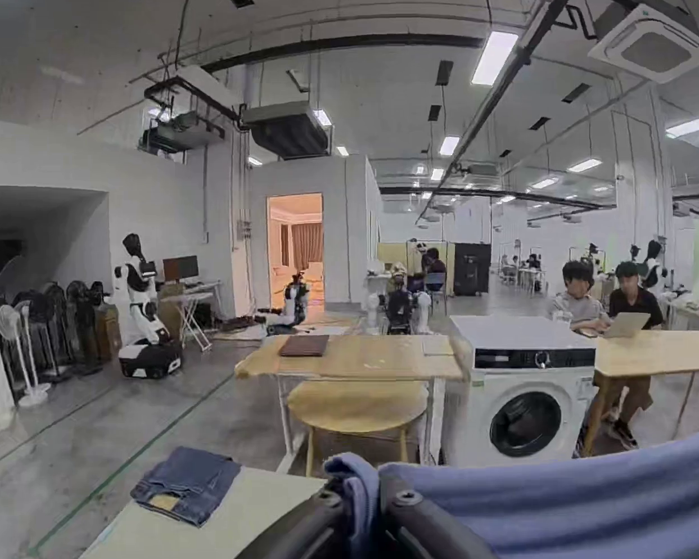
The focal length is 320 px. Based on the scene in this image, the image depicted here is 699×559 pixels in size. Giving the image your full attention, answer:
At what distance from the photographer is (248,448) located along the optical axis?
176.2 centimetres

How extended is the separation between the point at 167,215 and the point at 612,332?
5924mm

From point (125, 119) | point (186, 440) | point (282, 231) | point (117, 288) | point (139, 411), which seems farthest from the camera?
point (282, 231)

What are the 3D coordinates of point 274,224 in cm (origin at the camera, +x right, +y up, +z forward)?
(-155.1, 118.4, 658.0)

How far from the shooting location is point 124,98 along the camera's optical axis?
4.402 m

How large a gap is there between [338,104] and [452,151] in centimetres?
305.4

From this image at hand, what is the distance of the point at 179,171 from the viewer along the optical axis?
5.162 m

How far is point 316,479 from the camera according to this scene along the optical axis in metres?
0.793

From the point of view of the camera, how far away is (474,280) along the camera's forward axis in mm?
7610

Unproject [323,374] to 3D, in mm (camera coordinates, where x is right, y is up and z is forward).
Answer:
(-106, -378, 1242)

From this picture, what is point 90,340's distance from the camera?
3.269m

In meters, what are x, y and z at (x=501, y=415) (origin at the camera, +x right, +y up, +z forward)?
(0.651, -0.557, 1.170)

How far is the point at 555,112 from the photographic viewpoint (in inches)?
263.29

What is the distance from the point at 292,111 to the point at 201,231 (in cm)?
270.8

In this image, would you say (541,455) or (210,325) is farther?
(210,325)

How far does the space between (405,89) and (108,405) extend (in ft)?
26.431

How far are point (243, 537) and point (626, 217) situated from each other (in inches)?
291.29

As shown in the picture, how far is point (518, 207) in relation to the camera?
7.622 m

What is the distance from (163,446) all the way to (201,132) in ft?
15.850

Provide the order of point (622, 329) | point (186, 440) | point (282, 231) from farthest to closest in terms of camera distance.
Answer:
point (282, 231), point (186, 440), point (622, 329)

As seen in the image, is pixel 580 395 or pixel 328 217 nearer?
pixel 580 395

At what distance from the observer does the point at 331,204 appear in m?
6.069
